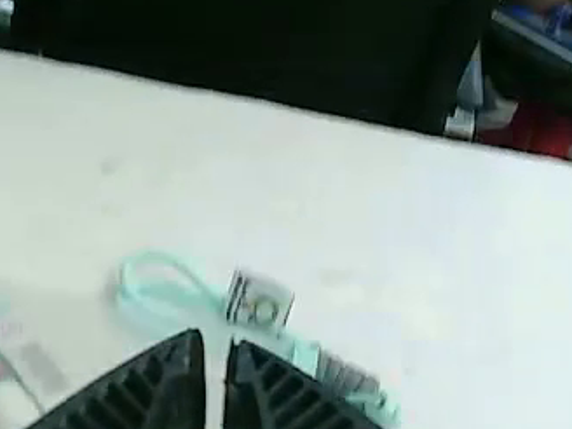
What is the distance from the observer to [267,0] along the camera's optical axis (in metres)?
0.71

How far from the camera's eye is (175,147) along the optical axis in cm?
44.6

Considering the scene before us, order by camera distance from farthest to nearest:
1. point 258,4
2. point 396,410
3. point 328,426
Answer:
point 258,4
point 396,410
point 328,426

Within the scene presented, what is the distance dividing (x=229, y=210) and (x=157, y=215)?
38mm

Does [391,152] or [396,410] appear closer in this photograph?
[396,410]

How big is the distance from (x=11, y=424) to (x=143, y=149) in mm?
199

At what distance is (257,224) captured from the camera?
0.41 metres

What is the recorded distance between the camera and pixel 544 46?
127.0 cm

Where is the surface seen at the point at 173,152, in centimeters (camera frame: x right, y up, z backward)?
(-6.4, 3.5, -44.2)

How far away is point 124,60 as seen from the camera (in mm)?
751

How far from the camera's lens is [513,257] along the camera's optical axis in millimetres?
420

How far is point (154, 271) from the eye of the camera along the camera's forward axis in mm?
364

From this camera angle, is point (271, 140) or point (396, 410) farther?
point (271, 140)

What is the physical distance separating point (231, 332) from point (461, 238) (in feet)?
0.49

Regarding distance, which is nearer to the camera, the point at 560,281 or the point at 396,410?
the point at 396,410

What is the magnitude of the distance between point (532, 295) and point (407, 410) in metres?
0.11

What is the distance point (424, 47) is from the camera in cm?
73.0

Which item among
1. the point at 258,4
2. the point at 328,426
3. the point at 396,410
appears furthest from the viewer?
the point at 258,4

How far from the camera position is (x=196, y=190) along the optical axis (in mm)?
418

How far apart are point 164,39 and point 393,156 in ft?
1.11

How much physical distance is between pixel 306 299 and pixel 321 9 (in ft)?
1.34

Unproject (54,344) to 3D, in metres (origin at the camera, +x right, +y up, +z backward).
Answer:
(-0.095, -0.054, -0.320)

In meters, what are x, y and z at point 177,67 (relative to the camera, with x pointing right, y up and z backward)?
(-0.104, 0.141, -0.751)
